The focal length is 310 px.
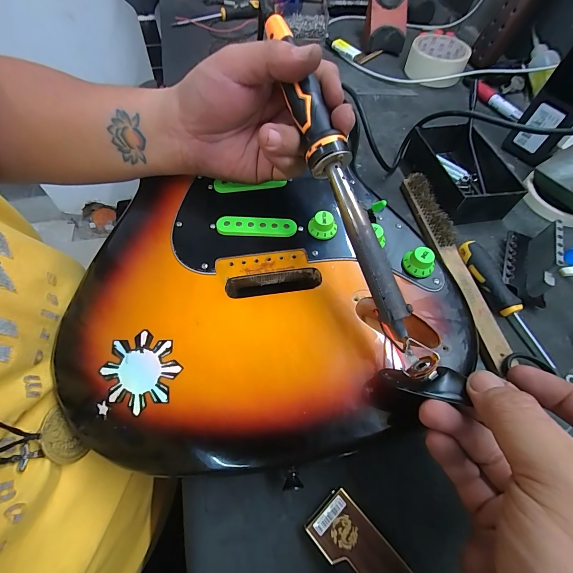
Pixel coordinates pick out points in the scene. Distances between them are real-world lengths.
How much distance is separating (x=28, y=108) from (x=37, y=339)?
0.695 feet

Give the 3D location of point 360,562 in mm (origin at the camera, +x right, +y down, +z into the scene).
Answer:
(45, 168, 185)

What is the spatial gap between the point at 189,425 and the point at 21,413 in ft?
0.363

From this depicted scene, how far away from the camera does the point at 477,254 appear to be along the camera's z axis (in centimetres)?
29.8

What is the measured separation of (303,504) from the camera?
0.210 metres

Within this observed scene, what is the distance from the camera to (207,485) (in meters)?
0.214

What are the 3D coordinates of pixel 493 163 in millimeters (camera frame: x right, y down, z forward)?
(267, -159, 394)

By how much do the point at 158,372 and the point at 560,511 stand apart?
211 millimetres

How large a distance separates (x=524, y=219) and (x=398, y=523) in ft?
1.134

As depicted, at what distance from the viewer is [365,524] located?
0.195m

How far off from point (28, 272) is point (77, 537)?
18.8 centimetres

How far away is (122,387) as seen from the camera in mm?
207

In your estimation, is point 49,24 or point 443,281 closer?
point 443,281

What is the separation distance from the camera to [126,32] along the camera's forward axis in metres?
0.755

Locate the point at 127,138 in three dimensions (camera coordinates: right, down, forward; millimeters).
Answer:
(-136, -126, 260)

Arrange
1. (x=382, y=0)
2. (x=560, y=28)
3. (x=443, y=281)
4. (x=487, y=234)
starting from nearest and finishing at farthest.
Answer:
1. (x=443, y=281)
2. (x=487, y=234)
3. (x=560, y=28)
4. (x=382, y=0)

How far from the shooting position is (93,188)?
1180mm

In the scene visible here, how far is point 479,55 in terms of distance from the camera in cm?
51.7

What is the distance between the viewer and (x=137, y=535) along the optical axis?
0.260m

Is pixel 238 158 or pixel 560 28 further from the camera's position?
pixel 560 28

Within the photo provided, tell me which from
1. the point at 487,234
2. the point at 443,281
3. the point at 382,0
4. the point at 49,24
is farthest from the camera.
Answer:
the point at 49,24

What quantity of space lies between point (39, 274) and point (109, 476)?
0.165 metres

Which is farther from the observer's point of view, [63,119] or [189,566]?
[63,119]
